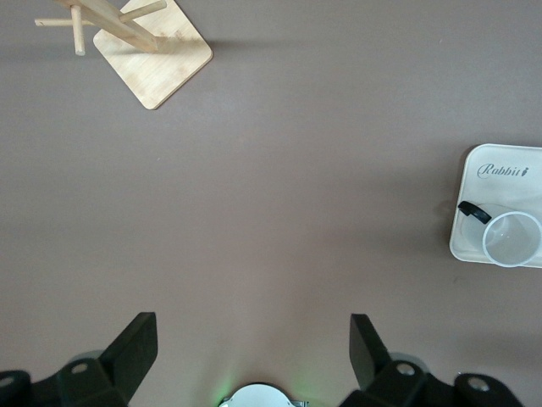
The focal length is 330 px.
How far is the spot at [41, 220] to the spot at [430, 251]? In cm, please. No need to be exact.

78 cm.

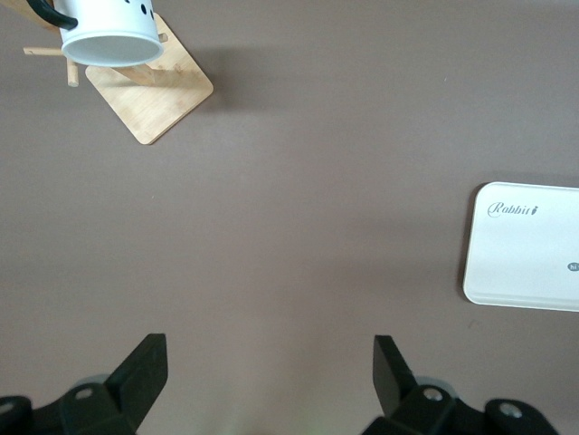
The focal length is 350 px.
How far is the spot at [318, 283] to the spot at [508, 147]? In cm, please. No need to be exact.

41 cm.

